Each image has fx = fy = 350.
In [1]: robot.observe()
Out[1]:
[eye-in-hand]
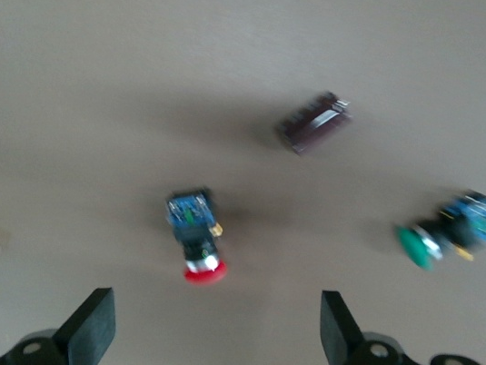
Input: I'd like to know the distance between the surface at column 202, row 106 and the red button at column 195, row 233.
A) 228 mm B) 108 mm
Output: B) 108 mm
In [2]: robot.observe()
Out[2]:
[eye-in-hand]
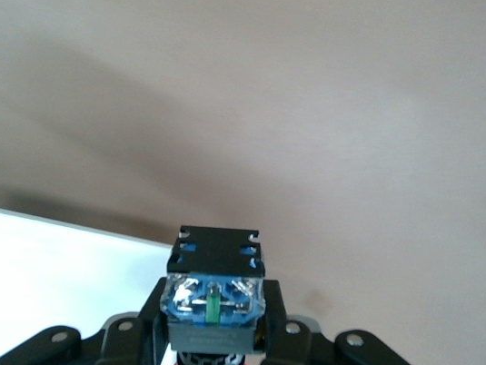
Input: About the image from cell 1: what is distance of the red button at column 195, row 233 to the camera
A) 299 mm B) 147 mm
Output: A) 299 mm
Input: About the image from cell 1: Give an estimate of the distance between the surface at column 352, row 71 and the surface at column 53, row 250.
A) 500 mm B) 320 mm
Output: B) 320 mm
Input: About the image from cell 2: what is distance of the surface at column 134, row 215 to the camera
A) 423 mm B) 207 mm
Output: A) 423 mm
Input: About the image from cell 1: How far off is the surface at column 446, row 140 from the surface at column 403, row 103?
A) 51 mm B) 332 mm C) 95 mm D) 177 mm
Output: A) 51 mm
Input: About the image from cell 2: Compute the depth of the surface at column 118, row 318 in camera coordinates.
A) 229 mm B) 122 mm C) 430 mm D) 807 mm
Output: B) 122 mm
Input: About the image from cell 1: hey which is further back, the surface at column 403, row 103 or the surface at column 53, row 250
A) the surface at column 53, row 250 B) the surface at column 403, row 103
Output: A) the surface at column 53, row 250
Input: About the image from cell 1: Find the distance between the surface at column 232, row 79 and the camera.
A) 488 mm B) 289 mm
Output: B) 289 mm
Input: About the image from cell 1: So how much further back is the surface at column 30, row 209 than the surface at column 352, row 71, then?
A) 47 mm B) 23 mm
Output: A) 47 mm
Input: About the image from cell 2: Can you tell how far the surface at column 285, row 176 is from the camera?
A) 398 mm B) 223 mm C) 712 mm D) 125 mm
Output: A) 398 mm
